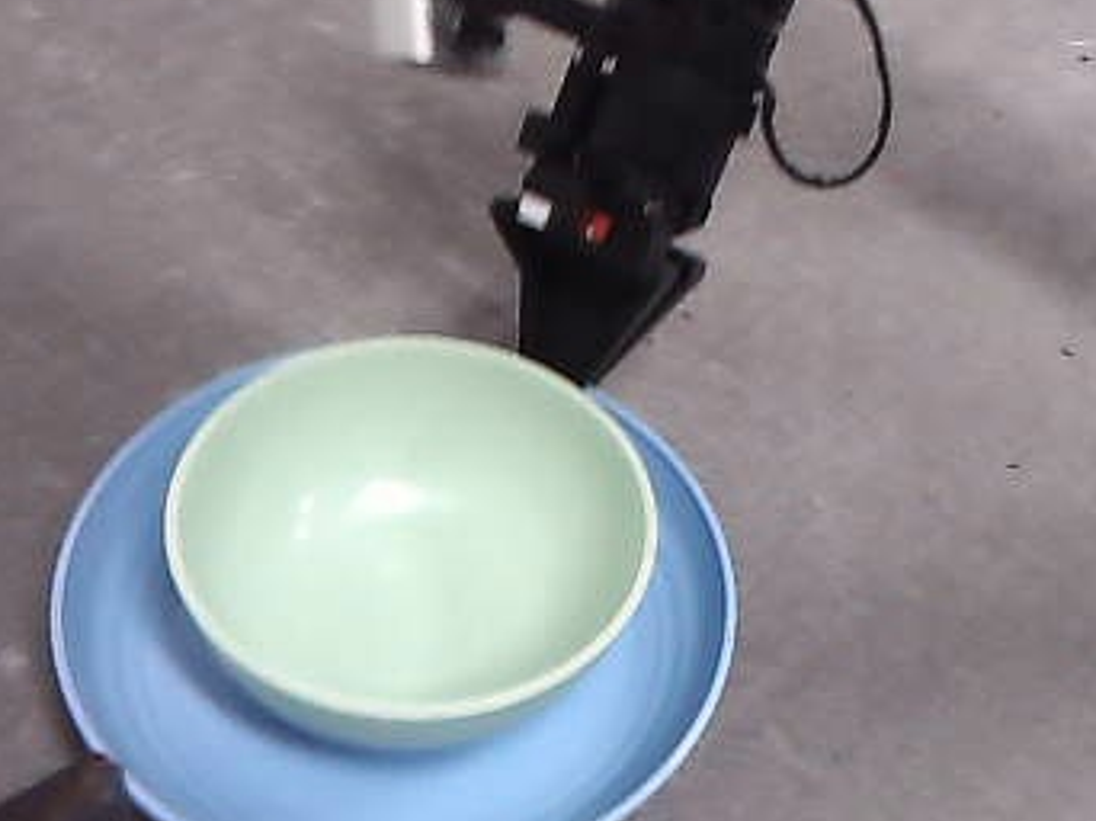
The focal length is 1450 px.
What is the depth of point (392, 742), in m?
0.42
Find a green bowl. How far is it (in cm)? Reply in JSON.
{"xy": [408, 524], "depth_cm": 48.9}
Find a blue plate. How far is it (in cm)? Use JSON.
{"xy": [286, 806], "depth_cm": 42.5}
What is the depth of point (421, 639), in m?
0.46
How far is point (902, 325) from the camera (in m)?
0.63
